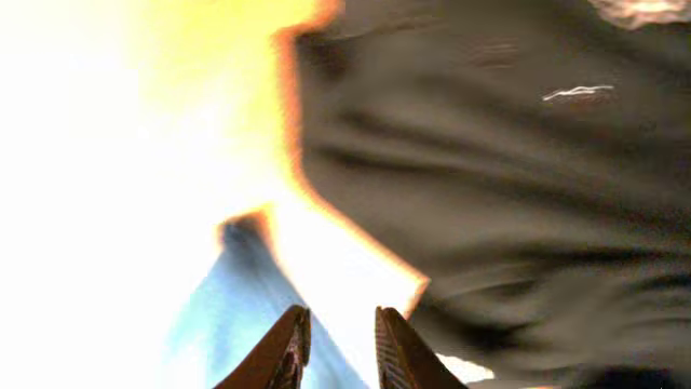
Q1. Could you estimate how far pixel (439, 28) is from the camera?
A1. Roughly 173 mm.

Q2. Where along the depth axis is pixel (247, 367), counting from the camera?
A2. Roughly 60 mm.

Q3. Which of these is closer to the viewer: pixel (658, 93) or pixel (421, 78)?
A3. Pixel (658, 93).

